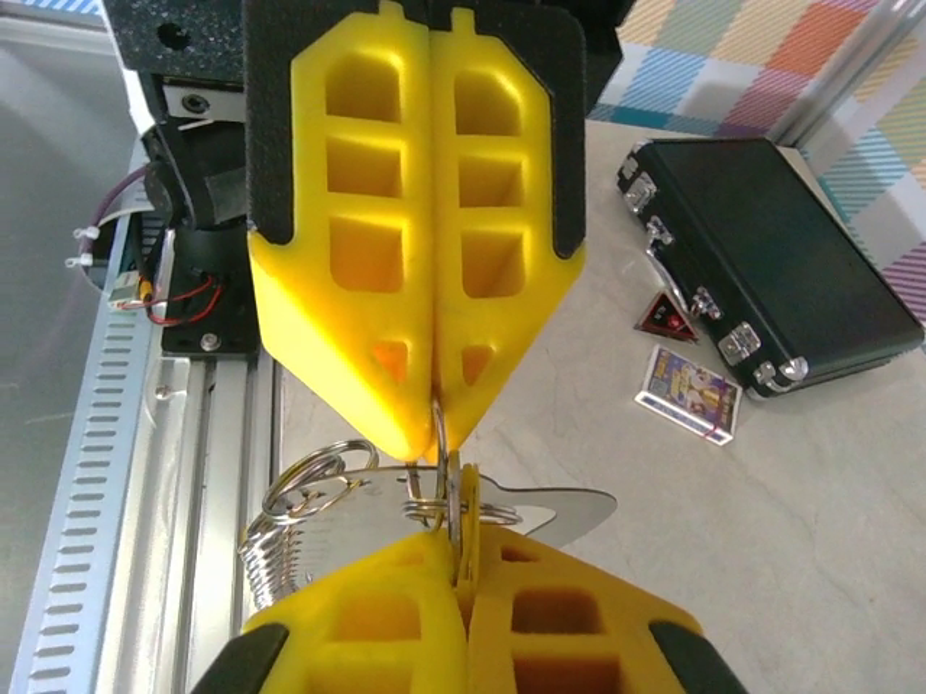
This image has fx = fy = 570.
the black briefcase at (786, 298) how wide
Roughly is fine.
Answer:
About 12 inches.
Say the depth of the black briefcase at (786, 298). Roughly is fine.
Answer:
Around 21 inches.
